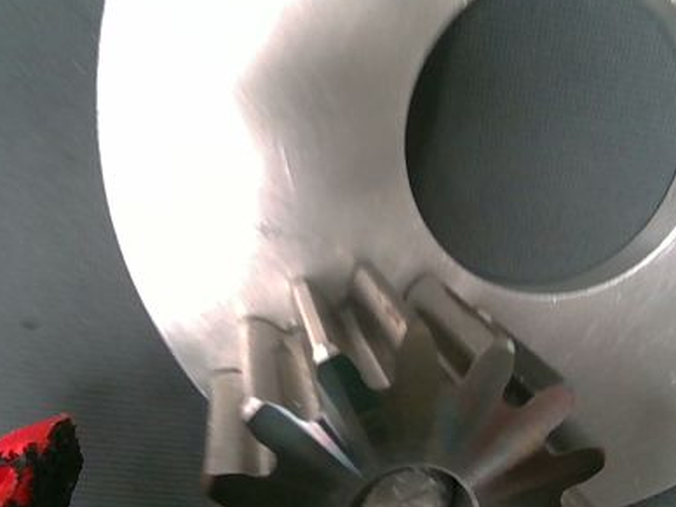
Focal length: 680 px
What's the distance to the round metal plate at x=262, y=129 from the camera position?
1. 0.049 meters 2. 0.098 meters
2.
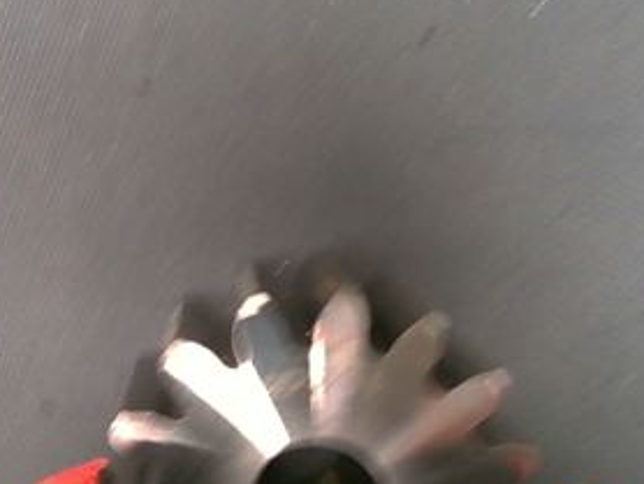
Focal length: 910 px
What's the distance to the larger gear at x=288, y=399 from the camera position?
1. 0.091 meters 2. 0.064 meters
1.
